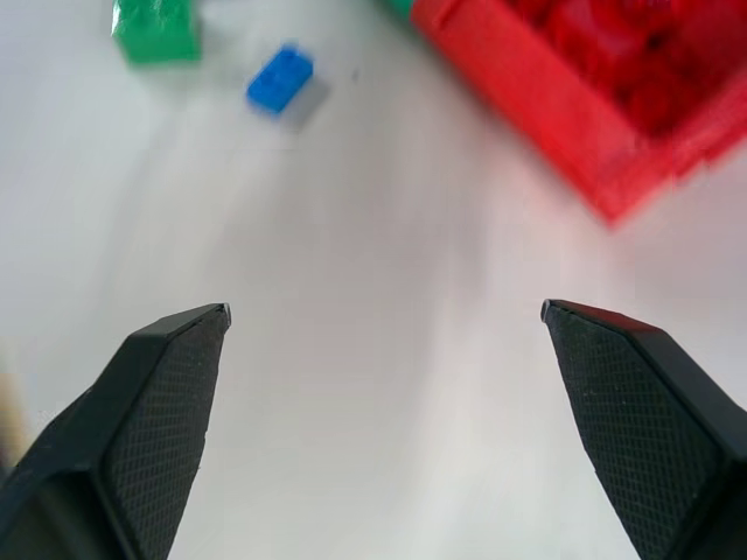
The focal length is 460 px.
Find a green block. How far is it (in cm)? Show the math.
Position in the image: (154, 29)
Opposite edges: (112, 32), (197, 32)
Apparent size = 197 - 112 = 85 px
Actual size ≈ 3.4 cm
Distance = focal length × actual size / apparent size = 460 × 3.4 / 85 = 18.4 cm
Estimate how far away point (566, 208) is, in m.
0.201
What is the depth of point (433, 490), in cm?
15.5
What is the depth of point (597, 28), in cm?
18.3
